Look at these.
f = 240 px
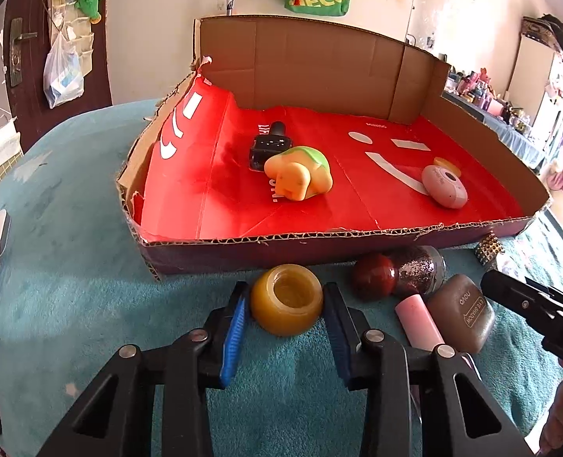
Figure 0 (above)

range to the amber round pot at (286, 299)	11 cm.
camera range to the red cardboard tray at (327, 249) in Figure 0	11 cm.
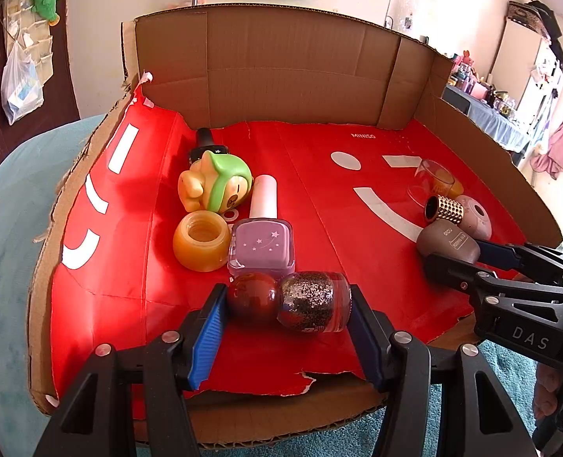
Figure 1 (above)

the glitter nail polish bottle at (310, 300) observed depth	10 cm.
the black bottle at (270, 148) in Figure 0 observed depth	19 cm.
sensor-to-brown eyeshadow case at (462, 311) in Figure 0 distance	10 cm.
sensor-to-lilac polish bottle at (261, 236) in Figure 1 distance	13 cm.
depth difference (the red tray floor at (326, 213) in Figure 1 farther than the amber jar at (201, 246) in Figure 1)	5 cm.
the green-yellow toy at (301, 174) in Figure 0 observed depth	15 cm.
